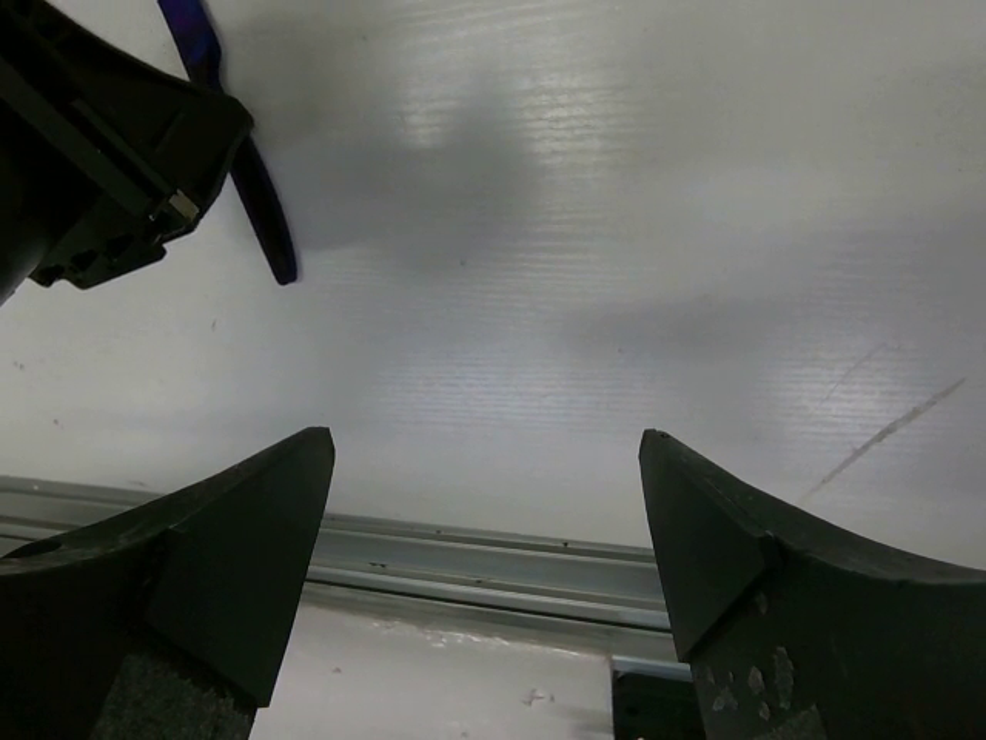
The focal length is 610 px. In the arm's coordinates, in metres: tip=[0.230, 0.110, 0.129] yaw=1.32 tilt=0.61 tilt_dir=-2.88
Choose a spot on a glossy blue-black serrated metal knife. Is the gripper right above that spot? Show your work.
Glossy blue-black serrated metal knife: pixel (248, 184)
Where the gripper would land: (585, 323)
Gap right in the image ≈ -0.155 m
Gap up in the image ≈ 0.053 m
Image right, in the arm's axes = (cos(yaw), sin(yaw)) = (cos(1.32), sin(1.32)) = (0.248, 0.969)
Image up, in the arm's axes = (-sin(yaw), cos(yaw)) = (-0.969, 0.248)
Move = gap right × image right + gap up × image up = -0.155 × (0.248, 0.969) + 0.053 × (-0.969, 0.248) = (-0.090, -0.137) m
Goal = tip + move = (0.230, 0.110) + (-0.090, -0.137) = (0.140, -0.027) m
Length of the move = √((-0.090)² + (-0.137)²) = 0.164 m
Lined up (within 0.02 m)? 0.164 ≥ 0.02, so no
